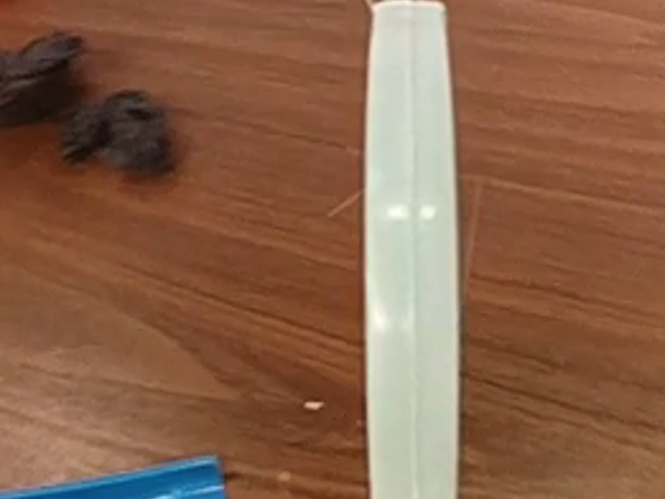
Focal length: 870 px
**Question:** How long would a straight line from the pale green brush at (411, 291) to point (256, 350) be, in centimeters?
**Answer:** Roughly 19.8 centimeters.

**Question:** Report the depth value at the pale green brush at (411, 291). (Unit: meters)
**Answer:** 0.089 meters from the camera.

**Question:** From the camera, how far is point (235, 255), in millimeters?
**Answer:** Point (235, 255) sits about 304 millimeters away.

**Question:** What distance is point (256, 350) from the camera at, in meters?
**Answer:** Depth: 0.282 meters.

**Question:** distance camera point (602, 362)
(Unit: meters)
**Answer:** About 0.255 meters.

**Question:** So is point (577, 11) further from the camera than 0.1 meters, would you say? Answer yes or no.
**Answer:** Yes.

